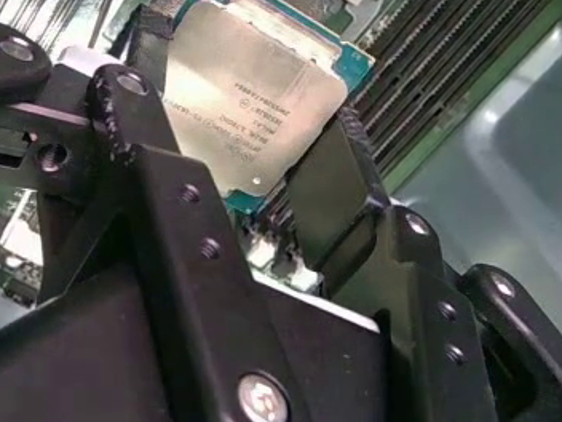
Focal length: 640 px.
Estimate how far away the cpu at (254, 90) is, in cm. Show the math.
Physical size: about 4.5 cm
Edges: (172, 20), (313, 141)
Apparent size = sqrt((313 - 172)^2 + (141 - 20)^2) = 186 px
Distance = focal length * physical size / apparent size = 640 * 4.5 / 186 = 15.5 cm
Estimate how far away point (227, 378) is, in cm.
6.4
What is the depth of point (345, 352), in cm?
8.7
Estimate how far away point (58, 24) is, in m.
0.210
